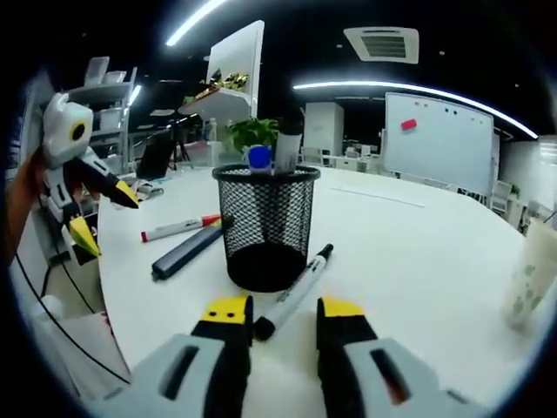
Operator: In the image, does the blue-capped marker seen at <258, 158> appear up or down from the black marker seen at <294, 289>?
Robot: up
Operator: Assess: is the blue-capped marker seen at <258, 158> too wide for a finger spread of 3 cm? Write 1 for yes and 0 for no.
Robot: 0
